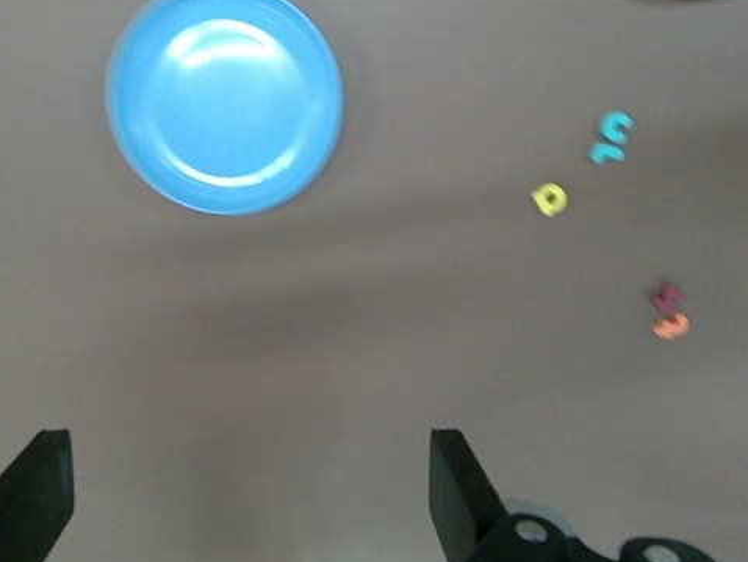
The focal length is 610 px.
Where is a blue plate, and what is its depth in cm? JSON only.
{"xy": [221, 82], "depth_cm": 53.5}
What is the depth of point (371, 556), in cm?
64.0
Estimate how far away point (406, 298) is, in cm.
58.2
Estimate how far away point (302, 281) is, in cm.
57.8
